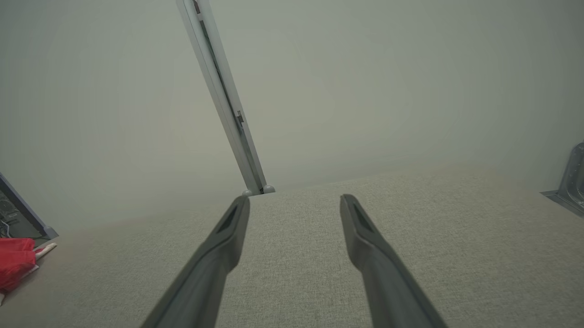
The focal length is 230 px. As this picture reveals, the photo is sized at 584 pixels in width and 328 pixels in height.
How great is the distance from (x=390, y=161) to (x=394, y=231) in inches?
18.13

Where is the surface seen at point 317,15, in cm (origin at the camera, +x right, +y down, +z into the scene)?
(6.2, -40.2, 53.1)

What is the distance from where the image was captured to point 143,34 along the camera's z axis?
0.57m

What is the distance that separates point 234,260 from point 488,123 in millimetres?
804

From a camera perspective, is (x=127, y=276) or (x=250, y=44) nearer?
(x=127, y=276)

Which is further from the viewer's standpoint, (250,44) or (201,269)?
(250,44)

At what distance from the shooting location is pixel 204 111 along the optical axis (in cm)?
66.2

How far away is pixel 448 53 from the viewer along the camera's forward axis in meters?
0.54

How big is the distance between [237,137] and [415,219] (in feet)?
1.83

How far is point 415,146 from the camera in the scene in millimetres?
666

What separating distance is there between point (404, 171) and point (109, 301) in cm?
51.5

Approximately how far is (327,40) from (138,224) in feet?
2.03

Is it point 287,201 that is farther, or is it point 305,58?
point 305,58

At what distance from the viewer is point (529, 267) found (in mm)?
210

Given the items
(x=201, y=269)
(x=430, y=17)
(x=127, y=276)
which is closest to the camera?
(x=201, y=269)

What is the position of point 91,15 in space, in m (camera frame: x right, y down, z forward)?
(-0.520, -0.437, 0.555)

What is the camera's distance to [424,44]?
21.19 inches

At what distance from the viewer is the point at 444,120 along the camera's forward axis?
621 mm

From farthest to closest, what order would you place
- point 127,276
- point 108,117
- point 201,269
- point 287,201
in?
point 108,117
point 287,201
point 127,276
point 201,269

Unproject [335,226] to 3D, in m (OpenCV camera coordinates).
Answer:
(0.063, 0.063, 0.320)

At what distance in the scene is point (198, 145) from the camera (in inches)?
28.17

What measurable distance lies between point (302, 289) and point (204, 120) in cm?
59.4

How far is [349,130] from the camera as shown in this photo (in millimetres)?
661
